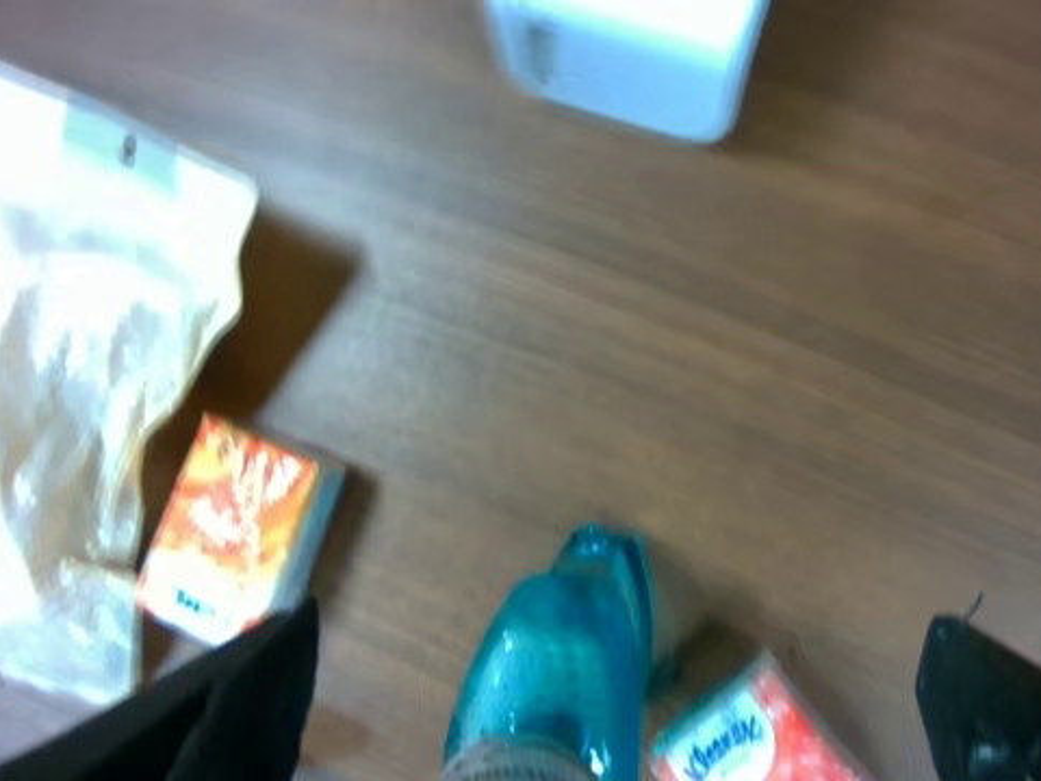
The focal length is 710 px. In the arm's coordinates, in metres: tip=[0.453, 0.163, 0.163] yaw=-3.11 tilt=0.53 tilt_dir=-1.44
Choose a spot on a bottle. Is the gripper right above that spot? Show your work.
Bottle: pixel (569, 664)
Spot straight below the gripper: (643, 524)
Gap right in the image ≈ -0.010 m
Gap up in the image ≈ -0.014 m
Image right, in the arm's axes = (cos(yaw), sin(yaw)) = (cos(-3.11), sin(-3.11)) = (-1.000, -0.032)
Image up, in the arm's axes = (-sin(yaw), cos(yaw)) = (0.032, -1.000)
Move = gap right · image right + gap up · image up = -0.010 · (-1.000, -0.032) + (-0.014) · (0.032, -1.000) = (0.010, 0.014) m
Target = tip + move = (0.453, 0.163) + (0.010, 0.014) = (0.463, 0.177) m
Length of the move = √(0.010² + 0.014²) = 0.017 m
Lined up (within 0.02 m)? 0.017 < 0.02, so yes
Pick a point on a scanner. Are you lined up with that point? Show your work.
Scanner: pixel (627, 53)
Spot straight below the gripper: (643, 524)
Gap right in the image ≈ -0.004 m
Gap up in the image ≈ 0.158 m
Image right, in the arm's axes = (cos(yaw), sin(yaw)) = (cos(-3.11), sin(-3.11)) = (-1.000, -0.032)
Image up, in the arm's axes = (-sin(yaw), cos(yaw)) = (0.032, -1.000)
Move = gap right · image right + gap up · image up = -0.004 · (-1.000, -0.032) + 0.158 · (0.032, -1.000) = (0.009, -0.158) m
Target = tip + move = (0.453, 0.163) + (0.009, -0.158) = (0.462, 0.005) m
Length of the move = √(0.009² + (-0.158)²) = 0.158 m
Lined up (within 0.02 m)? 0.158 ≥ 0.02, so no
